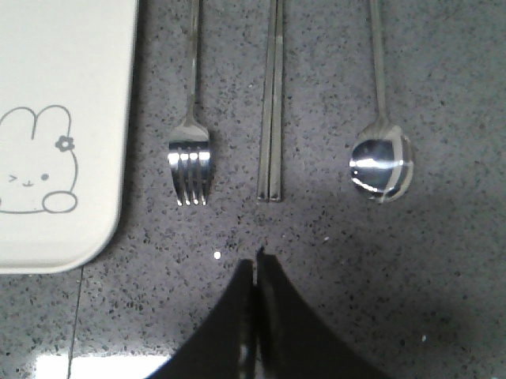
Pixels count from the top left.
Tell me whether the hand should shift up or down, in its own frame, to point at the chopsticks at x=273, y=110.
up
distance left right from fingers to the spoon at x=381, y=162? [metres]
right: 0.074
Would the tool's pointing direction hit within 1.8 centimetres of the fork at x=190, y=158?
No.
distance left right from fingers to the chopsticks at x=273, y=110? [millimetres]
right: 10
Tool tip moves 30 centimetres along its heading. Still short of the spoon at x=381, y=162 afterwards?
No.
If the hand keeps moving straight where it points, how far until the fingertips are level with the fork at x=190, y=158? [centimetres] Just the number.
11.9
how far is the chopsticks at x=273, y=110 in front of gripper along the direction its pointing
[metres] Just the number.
0.149
